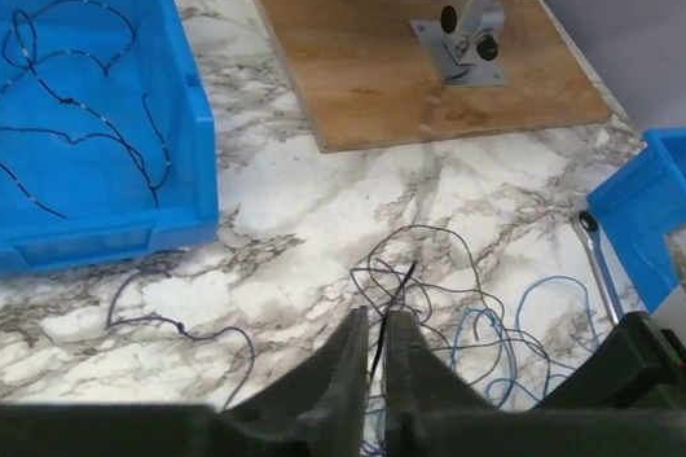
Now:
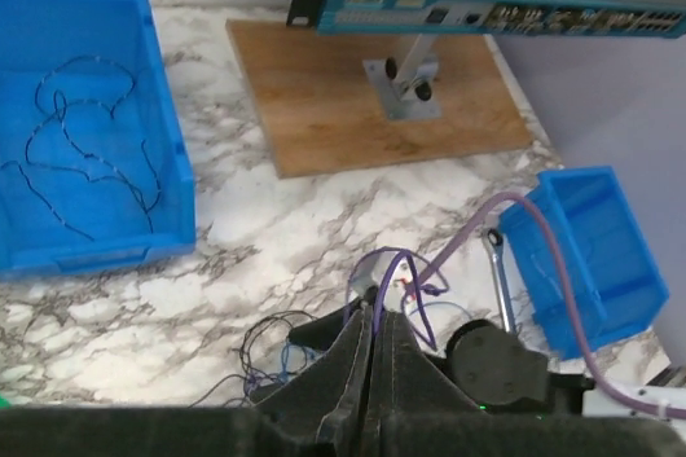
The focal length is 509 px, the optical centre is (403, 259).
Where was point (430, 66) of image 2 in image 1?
[495, 16]
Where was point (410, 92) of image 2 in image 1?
[471, 52]
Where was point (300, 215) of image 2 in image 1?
[351, 197]
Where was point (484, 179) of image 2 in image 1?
[563, 155]
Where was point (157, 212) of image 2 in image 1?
[166, 192]
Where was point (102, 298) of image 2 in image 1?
[91, 306]
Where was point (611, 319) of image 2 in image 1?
out of view
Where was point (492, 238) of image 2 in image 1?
[584, 223]
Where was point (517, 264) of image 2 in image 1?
[617, 254]
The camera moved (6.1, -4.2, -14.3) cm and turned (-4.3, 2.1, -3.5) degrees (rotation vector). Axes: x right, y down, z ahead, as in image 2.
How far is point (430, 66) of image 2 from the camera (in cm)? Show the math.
In image 1: (495, 16)
Lens distortion: small
With the camera's turn undone = (495, 16) rotated by (4.3, -2.1, 3.5) degrees = (495, -25)
Parallax in y = -25 - 66 = -91 px
Pixels from centre = -25 - 259 = -284 px
Depth = (focal length × move down - pixels from centre × move ahead) / parallax = (509 × (-4.2) - (-284) × (-14.3)) / (-91) = (-2137.8 - 4061.2) / (-91) = -6199 / (-91) = 68.1 cm
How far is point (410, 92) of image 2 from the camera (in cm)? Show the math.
In image 1: (471, 52)
Lens distortion: small
With the camera's turn undone = (471, 52) rotated by (4.3, -2.1, 3.5) degrees = (468, 11)
Parallax in y = 11 - 92 = -81 px
Pixels from centre = 11 - 259 = -248 px
Depth = (focal length × move down - pixels from centre × move ahead) / parallax = (509 × (-4.2) - (-248) × (-14.3)) / (-81) = (-2137.8 - 3546.4) / (-81) = -5684.2 / (-81) = 70.2 cm
